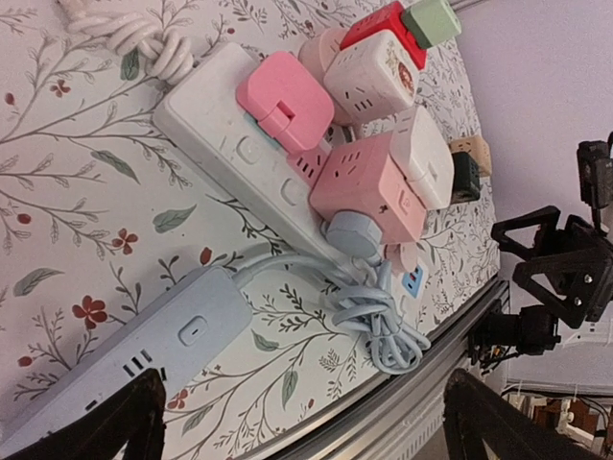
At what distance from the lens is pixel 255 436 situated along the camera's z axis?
213mm

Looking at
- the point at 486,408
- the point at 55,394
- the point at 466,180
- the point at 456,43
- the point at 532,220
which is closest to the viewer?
the point at 486,408

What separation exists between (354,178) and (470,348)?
0.449m

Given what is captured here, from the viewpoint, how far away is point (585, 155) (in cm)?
20.1

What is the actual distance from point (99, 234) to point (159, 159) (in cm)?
6.0

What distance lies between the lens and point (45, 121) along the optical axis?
13.9cm

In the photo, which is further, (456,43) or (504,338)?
(456,43)

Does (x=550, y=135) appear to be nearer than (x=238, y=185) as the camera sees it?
No

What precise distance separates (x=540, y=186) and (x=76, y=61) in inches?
32.67

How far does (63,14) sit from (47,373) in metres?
0.221

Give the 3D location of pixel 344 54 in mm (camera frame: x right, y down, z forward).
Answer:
(33, -151, 253)

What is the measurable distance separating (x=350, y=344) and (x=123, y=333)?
0.672ft

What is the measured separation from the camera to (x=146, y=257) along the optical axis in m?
0.179

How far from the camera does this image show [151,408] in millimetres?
82

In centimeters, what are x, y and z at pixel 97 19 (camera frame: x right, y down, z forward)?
(-13.9, -13.9, 15.5)

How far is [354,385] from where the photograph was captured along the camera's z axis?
0.955ft

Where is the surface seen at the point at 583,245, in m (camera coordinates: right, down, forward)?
(0.238, 0.014, 0.211)

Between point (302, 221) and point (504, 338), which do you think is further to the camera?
point (504, 338)

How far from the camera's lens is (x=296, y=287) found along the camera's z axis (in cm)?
25.5

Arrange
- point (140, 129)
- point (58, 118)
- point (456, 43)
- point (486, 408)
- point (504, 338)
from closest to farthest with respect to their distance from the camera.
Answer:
point (486, 408)
point (58, 118)
point (140, 129)
point (504, 338)
point (456, 43)

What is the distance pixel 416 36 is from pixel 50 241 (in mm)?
322

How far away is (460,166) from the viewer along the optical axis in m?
0.406

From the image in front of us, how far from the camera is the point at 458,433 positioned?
82mm
